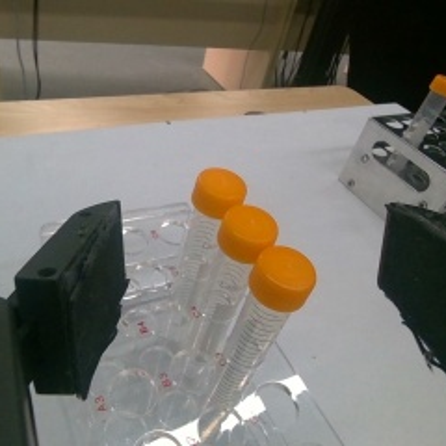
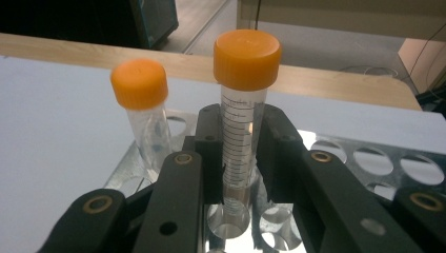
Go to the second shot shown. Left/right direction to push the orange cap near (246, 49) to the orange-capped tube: left.
